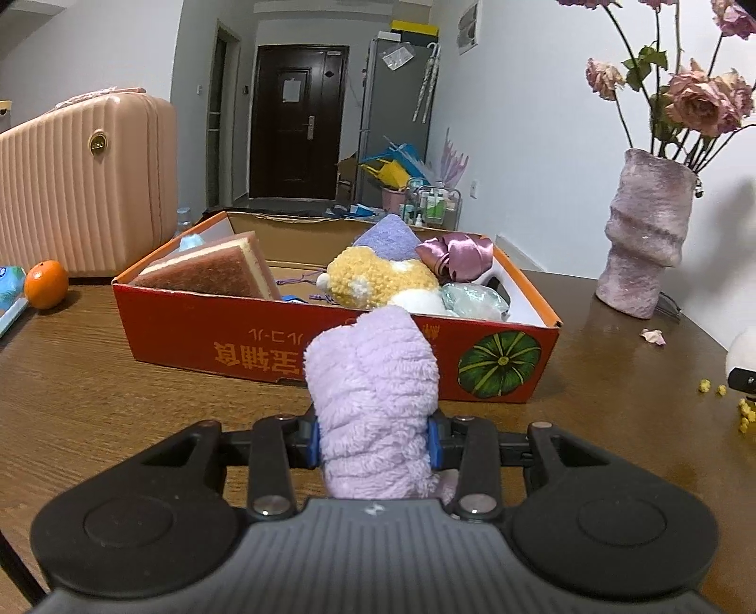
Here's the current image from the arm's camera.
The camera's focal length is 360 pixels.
Operator: Estimate the offset from the camera to the satin pink bow in cm, expressed along x forward, y right, z down.
Robot: (28.7, 6.7, -5.2)
Operator: Give the layered brown sponge's coordinates in the camera frame, in cm, with axes x forward, y right, z down.
Robot: (19.7, -9.8, -2.6)
Operator: Relative to the camera, where is the fluffy lilac plush roll? Axes are x forward, y right, z down; units are cm.
Robot: (10.9, -0.1, 2.4)
Operator: Compute the position of the yellow plush toy relative to the camera in cm. Axis convention: x forward, y right, z down.
Robot: (29.1, 0.2, -3.0)
